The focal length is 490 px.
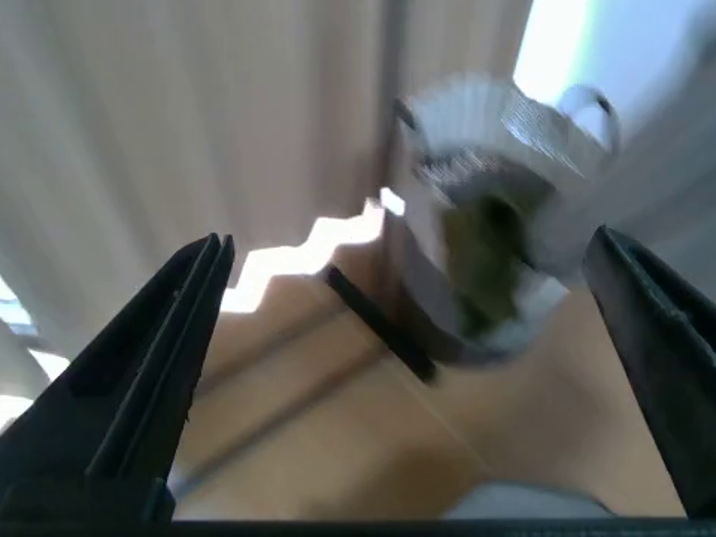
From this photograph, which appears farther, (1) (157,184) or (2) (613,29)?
(2) (613,29)

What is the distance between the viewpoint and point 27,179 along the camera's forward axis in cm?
71.7

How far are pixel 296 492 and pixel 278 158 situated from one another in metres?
0.627

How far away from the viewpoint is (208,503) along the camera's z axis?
0.839m

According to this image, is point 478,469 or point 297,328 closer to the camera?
point 478,469

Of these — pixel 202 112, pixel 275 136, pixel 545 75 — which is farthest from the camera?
pixel 545 75

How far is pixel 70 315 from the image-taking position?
0.886m

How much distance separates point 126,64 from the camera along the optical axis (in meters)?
0.691

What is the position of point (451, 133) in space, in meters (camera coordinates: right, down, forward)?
(0.196, -0.289, 1.026)

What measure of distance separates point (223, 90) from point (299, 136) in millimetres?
189

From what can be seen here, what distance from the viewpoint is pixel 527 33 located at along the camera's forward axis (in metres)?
1.283

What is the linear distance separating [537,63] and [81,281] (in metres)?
1.234

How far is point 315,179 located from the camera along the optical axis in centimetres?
107.1

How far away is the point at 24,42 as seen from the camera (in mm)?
600

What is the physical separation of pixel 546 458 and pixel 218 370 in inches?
26.42

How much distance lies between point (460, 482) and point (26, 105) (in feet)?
2.945

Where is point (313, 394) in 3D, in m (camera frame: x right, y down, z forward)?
(-0.091, 0.252, 0.977)

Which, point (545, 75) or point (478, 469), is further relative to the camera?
point (545, 75)

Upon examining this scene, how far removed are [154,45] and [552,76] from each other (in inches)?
41.13

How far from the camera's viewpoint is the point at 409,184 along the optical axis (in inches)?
31.29

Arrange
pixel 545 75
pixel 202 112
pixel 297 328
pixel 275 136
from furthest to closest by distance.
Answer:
pixel 545 75
pixel 297 328
pixel 275 136
pixel 202 112

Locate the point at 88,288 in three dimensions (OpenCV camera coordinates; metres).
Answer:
(-0.492, 0.036, 0.890)

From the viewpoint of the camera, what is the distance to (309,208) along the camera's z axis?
1.114 m
